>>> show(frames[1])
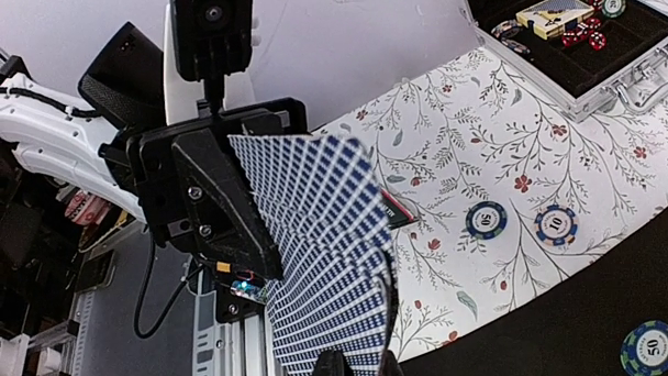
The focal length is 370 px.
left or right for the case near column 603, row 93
right
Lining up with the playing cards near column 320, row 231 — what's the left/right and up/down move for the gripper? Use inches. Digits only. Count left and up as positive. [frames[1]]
(0.4, 1.4)
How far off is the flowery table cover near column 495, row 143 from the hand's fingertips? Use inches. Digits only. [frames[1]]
13.2
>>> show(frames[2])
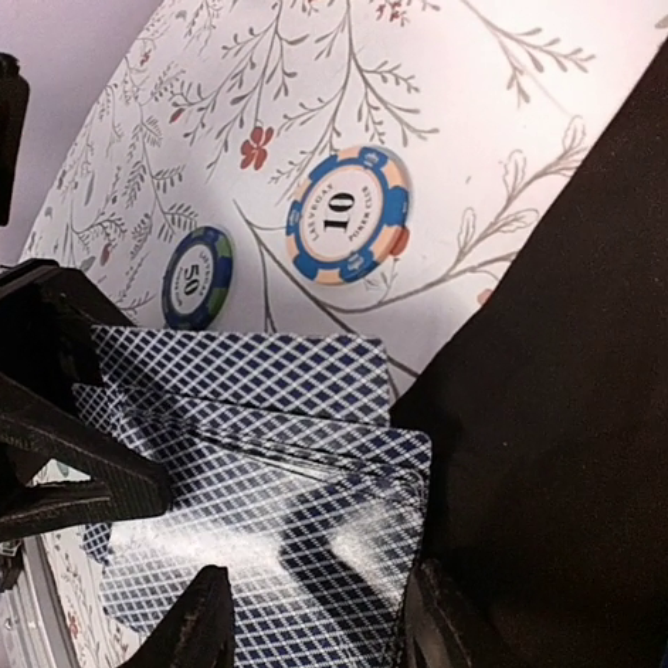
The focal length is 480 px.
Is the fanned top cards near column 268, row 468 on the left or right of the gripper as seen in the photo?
left
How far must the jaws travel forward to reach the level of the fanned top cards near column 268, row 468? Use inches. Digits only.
1.0
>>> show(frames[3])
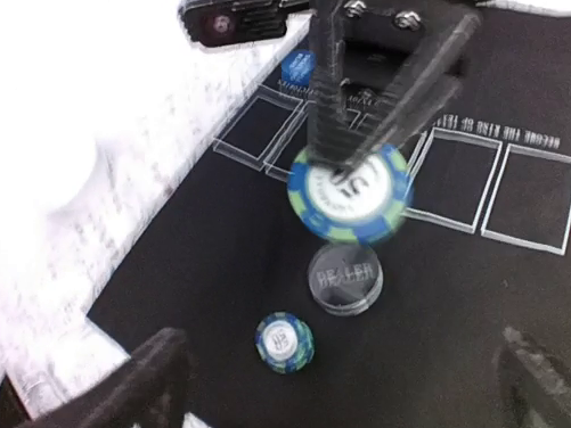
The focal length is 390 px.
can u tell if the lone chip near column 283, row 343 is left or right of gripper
left
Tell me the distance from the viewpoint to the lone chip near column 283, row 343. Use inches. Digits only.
10.6
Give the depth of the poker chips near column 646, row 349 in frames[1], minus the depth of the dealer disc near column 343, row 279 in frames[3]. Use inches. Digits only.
-4.8
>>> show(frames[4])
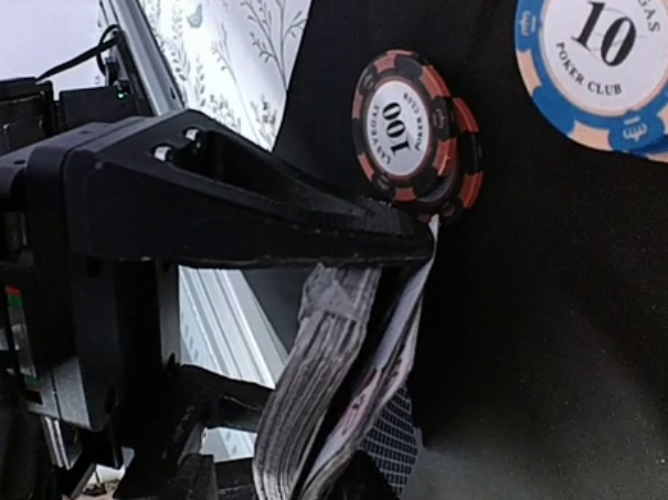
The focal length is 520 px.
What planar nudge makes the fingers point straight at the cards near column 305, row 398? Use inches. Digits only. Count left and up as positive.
(-0.3, 0.3)
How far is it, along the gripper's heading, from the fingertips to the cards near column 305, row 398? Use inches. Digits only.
0.6
